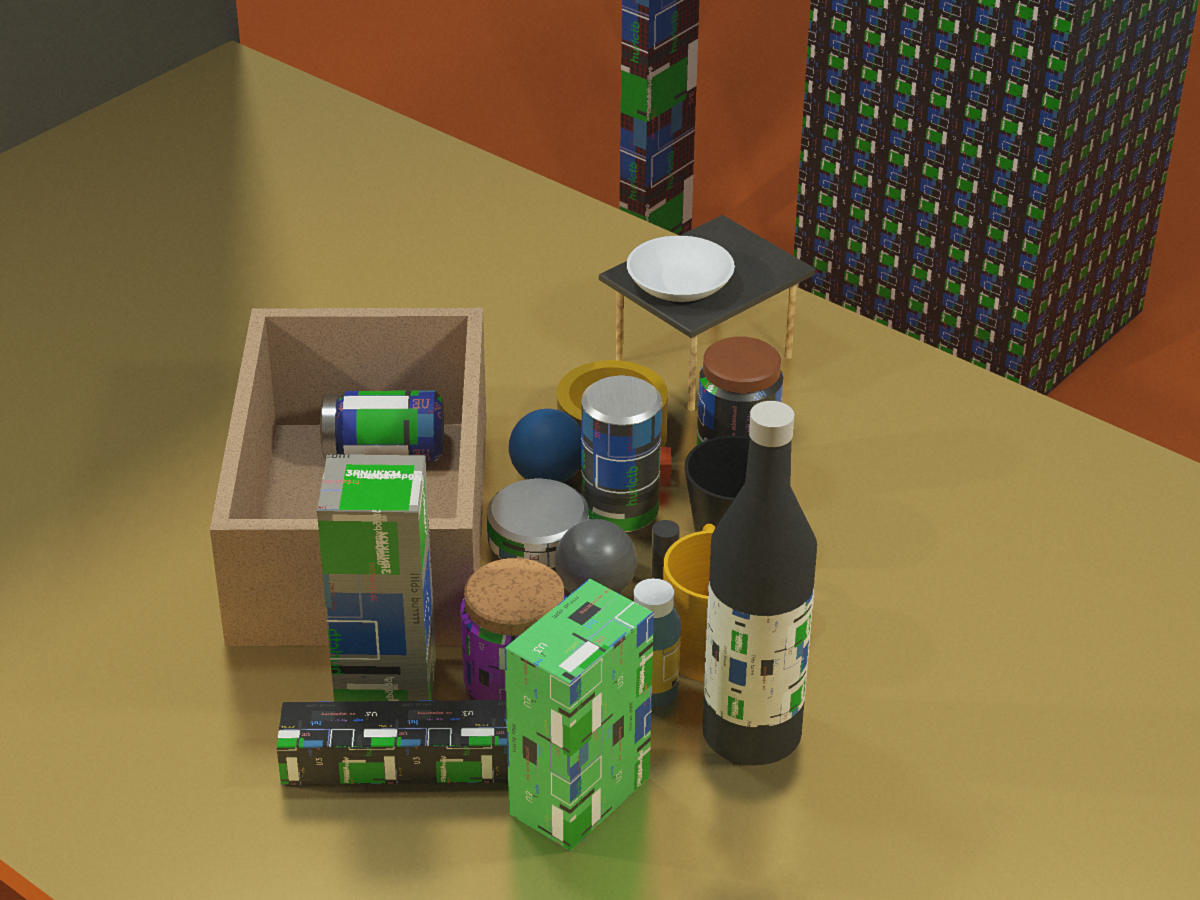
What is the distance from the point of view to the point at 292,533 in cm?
175.0

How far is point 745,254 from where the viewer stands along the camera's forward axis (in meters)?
2.097

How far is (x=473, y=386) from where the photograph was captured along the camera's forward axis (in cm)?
189.5

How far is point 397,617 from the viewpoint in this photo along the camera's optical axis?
5.558 ft

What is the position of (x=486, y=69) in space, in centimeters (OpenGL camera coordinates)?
(-20.7, 69.3, -417.3)

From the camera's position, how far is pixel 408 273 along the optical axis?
2247mm

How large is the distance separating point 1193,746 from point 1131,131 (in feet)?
5.470

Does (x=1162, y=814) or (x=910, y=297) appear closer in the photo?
(x=1162, y=814)

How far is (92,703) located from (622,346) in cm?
61.5

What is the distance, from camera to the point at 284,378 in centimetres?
201.5

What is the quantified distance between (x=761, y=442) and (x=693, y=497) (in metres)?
0.311

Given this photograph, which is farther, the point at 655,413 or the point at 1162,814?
the point at 655,413

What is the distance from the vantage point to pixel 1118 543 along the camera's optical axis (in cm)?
192.7

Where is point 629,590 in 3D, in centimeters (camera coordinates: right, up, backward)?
(2.4, -11.5, -187.6)

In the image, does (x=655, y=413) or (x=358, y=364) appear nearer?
(x=655, y=413)

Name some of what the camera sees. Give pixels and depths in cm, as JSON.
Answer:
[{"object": "can", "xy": [533, 519], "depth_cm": 189.2}, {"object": "box", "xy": [377, 577], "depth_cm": 167.0}]

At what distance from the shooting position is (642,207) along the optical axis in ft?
11.262

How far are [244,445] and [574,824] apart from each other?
43.5cm
